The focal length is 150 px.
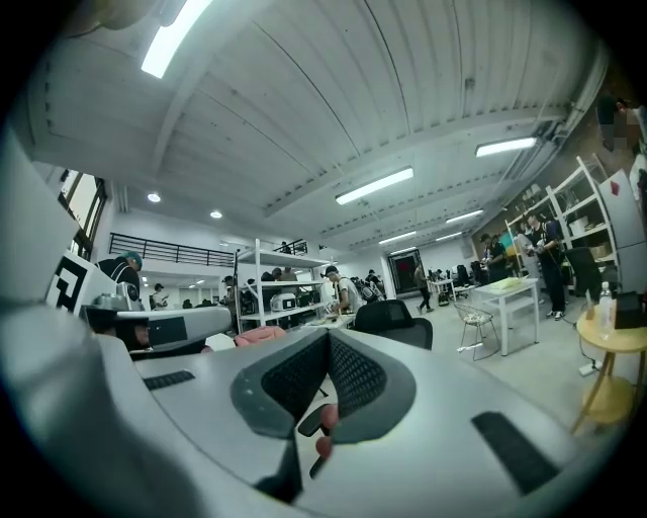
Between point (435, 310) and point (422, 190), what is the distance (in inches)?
139.84

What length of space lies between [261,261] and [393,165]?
2691mm

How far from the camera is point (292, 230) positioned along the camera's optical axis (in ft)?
12.195

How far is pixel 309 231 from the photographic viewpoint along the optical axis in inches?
164.87

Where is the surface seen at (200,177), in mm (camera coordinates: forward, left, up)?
(1722, 1853, 1125)

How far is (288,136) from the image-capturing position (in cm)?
149.7

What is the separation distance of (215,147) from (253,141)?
481mm

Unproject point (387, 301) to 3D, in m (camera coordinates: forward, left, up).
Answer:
(0.899, -0.381, -0.300)

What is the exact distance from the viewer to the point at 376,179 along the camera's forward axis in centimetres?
198.0

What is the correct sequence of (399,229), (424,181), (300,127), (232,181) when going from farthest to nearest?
(399,229) → (424,181) → (232,181) → (300,127)

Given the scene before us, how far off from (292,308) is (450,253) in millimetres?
5383

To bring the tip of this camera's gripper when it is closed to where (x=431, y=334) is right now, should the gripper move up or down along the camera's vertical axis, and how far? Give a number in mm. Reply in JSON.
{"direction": "down", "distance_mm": 396}

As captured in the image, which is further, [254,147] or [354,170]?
[354,170]

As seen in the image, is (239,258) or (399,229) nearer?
(239,258)

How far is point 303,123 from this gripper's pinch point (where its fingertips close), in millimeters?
1974

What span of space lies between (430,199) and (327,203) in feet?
7.986

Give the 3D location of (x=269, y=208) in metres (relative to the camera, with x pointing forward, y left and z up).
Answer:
(2.798, 1.118, 0.880)

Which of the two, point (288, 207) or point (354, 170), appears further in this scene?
point (288, 207)

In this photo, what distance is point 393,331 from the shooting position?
0.828 meters

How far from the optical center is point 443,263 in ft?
15.029

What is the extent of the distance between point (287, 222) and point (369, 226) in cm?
229.7

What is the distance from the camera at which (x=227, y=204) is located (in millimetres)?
2390

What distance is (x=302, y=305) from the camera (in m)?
2.525

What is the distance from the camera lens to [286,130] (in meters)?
1.414

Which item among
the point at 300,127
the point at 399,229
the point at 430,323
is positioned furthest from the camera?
the point at 399,229

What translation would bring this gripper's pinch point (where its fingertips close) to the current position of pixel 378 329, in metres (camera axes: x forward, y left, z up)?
(0.765, -0.329, -0.416)

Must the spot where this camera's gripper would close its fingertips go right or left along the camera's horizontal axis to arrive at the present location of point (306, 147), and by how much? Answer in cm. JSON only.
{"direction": "left", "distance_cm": 24.9}
